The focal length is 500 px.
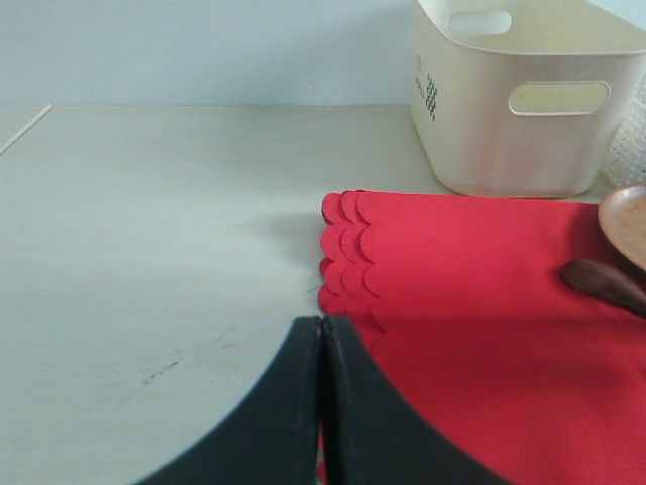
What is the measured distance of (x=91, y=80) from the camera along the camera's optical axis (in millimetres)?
647

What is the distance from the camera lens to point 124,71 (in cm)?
63.9

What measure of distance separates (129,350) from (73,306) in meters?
0.068

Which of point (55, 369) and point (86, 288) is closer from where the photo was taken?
point (55, 369)

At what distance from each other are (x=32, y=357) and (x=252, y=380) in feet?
0.486

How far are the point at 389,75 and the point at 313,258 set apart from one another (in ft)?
1.091

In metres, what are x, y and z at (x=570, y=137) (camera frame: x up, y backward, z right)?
(0.071, -0.432, 0.215)

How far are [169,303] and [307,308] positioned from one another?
0.337ft

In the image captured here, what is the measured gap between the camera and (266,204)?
0.474 m

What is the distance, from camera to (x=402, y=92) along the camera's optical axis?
65.5 cm

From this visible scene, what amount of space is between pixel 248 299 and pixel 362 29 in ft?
1.278

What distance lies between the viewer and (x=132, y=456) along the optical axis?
27.5cm

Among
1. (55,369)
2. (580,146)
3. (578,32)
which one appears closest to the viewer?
(55,369)

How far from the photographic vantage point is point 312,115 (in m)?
0.642

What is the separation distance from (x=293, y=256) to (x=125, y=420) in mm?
173

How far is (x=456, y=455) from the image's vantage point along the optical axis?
6.6cm

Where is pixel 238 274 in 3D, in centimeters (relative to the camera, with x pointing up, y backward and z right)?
(-4.3, -39.4, -6.6)

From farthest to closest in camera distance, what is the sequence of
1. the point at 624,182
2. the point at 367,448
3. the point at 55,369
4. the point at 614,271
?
1. the point at 624,182
2. the point at 614,271
3. the point at 55,369
4. the point at 367,448

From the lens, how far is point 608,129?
17.10 inches

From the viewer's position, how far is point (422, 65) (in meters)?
0.524

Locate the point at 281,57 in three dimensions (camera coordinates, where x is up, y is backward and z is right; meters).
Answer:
(0.205, -0.628, -0.051)

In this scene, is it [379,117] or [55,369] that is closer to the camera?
[55,369]

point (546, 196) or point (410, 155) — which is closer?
point (546, 196)
